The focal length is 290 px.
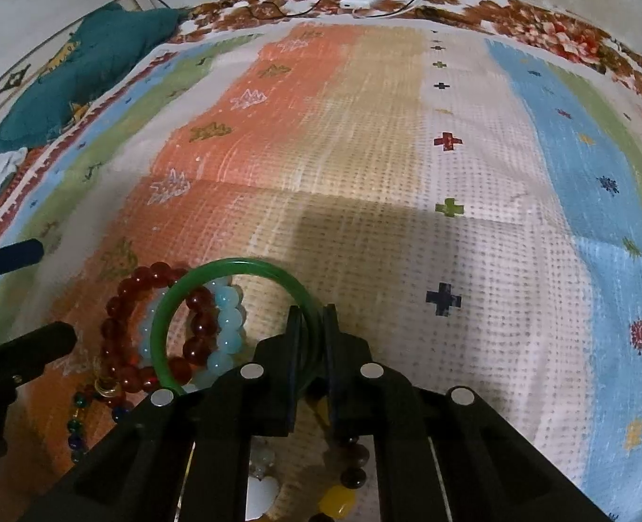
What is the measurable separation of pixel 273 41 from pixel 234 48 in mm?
69

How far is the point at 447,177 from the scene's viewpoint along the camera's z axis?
6.31 inches

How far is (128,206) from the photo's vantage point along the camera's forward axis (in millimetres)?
189

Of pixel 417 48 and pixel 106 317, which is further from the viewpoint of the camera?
pixel 417 48

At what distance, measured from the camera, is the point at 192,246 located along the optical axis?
0.16 meters

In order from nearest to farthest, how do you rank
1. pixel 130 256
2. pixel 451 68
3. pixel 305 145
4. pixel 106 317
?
pixel 106 317 → pixel 130 256 → pixel 305 145 → pixel 451 68

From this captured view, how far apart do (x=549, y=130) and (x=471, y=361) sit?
22.3 centimetres

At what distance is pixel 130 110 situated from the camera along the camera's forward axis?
0.31 m

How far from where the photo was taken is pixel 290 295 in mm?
135

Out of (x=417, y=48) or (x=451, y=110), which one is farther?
(x=417, y=48)

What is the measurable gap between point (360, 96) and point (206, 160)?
145mm

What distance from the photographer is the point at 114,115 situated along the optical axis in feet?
1.05

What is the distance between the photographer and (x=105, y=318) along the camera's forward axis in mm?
138

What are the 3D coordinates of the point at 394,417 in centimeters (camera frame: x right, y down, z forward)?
(1.8, 3.9, 6.2)

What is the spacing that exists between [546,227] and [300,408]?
160 mm

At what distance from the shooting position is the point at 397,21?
36.7cm

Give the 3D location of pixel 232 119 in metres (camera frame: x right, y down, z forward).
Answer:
(-0.081, -0.128, 0.233)

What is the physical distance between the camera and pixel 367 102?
22.0 cm

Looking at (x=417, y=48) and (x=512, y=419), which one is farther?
(x=417, y=48)

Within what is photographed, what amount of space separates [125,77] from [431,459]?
0.76 metres

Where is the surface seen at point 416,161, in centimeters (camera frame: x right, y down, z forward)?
(6.1, -6.3, 17.2)

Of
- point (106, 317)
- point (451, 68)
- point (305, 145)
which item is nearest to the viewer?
point (106, 317)

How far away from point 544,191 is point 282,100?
231 mm
